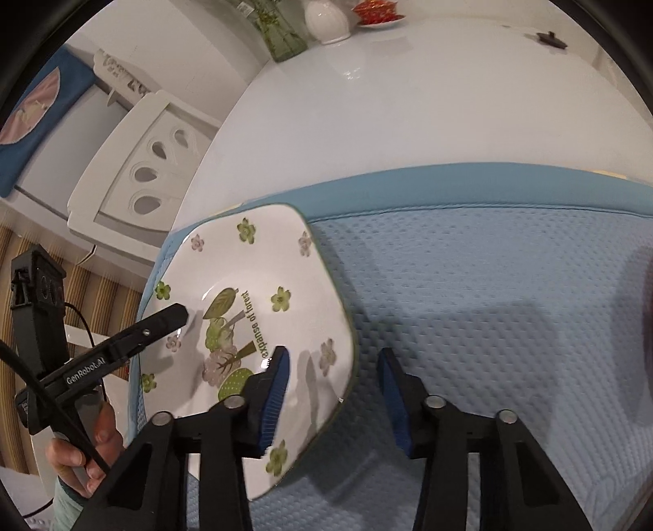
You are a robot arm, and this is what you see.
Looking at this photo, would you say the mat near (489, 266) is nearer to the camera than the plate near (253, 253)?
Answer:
yep
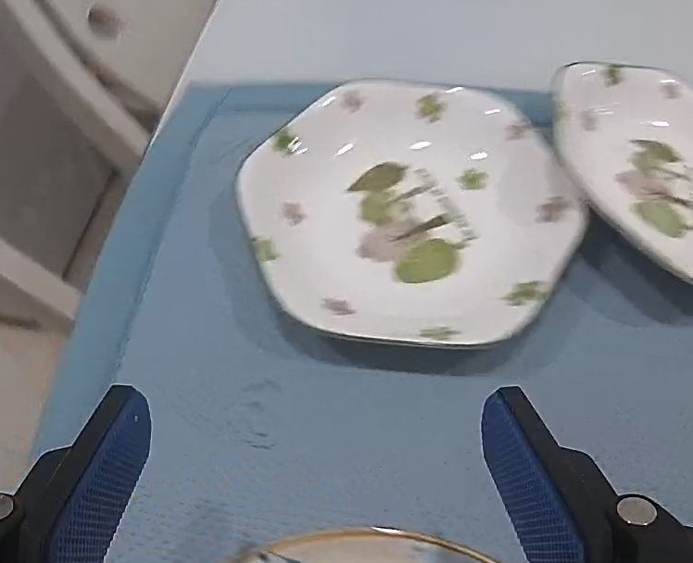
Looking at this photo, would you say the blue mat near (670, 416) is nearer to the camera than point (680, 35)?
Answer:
yep
